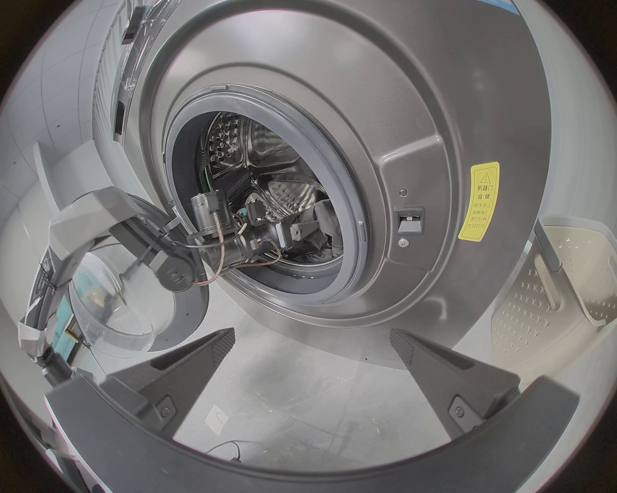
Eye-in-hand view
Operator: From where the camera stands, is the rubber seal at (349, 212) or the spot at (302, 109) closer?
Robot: Looks like the spot at (302, 109).
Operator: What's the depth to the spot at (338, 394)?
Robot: 36.1 centimetres.
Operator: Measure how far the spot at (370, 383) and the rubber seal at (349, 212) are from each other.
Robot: Roughly 48.6 centimetres in a straight line.
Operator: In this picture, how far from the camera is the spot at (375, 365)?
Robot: It's roughly 39.3 centimetres from the lens.
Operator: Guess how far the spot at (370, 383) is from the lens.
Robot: About 35.9 centimetres from the camera.
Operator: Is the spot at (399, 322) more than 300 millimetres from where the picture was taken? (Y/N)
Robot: N
